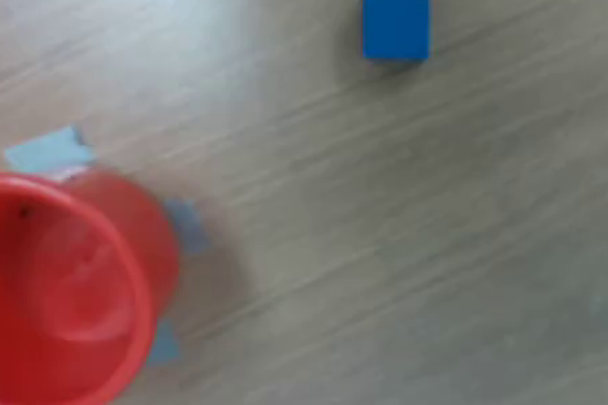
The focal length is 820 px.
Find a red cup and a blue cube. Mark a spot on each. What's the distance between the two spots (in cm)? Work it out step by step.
Red cup: at (81, 249), depth ~ 36.1 cm
Blue cube: at (394, 12), depth ~ 31.8 cm
Gap across the image ~ 16.4 cm
Depth gap = 36.1 - 31.8 = 4.3 cm
Straight-line distance = sqrt(gap across the image**2 + depth gap**2) = sqrt(16.4**2 + 4.3**2) = 17.0 cm
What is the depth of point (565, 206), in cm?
36.8
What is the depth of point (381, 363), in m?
0.39
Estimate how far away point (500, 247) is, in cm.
37.3
